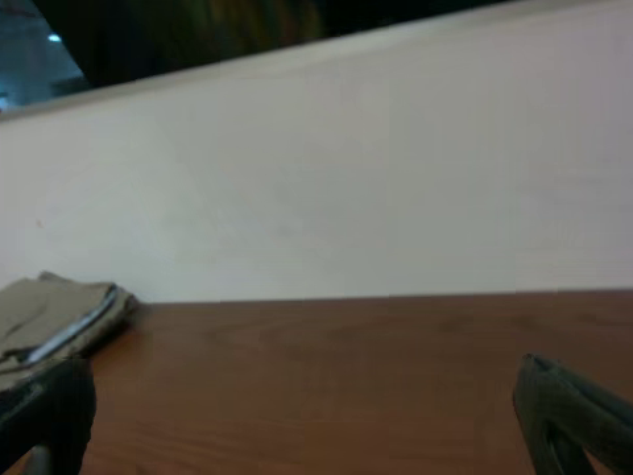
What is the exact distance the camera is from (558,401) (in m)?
0.08

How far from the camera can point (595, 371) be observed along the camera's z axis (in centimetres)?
43.1

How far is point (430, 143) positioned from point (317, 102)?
15.6 centimetres

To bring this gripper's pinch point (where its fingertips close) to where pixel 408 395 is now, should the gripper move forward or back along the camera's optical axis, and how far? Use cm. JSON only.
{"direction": "forward", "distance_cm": 34.4}

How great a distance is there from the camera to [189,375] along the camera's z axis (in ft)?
1.74

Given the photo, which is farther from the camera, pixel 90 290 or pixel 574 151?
pixel 90 290

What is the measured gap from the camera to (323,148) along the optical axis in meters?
0.58

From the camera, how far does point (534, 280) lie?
22.82 inches

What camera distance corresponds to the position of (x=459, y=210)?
1.866 feet

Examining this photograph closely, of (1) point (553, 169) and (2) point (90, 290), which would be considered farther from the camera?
(2) point (90, 290)

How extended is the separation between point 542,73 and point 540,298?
28.2cm

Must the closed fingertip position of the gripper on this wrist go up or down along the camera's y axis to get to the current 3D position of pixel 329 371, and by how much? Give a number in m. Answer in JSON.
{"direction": "down", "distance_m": 0.120}

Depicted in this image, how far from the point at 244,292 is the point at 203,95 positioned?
1.011ft

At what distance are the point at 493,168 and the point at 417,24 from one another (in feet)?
0.65

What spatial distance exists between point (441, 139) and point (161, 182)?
1.374 ft

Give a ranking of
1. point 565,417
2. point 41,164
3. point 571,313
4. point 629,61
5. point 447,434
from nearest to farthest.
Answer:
1. point 565,417
2. point 447,434
3. point 629,61
4. point 571,313
5. point 41,164

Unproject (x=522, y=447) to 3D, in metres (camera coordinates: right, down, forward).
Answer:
(0.171, 0.175, 0.360)

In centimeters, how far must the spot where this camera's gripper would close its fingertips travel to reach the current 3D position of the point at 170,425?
41.8

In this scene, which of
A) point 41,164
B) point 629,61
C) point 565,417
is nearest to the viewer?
point 565,417

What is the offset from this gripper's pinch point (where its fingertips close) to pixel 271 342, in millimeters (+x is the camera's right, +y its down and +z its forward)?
(-58, 106, 480)

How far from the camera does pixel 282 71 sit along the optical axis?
0.56m

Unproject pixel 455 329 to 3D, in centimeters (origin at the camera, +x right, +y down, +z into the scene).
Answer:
(17.2, 11.3, 53.6)

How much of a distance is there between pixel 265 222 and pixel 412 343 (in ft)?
0.89

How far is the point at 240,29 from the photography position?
0.74 meters

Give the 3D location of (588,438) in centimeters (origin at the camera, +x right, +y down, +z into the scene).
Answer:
(4.3, 3.2, 6.9)

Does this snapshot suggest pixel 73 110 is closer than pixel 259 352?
No

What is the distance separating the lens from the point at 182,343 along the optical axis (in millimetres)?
607
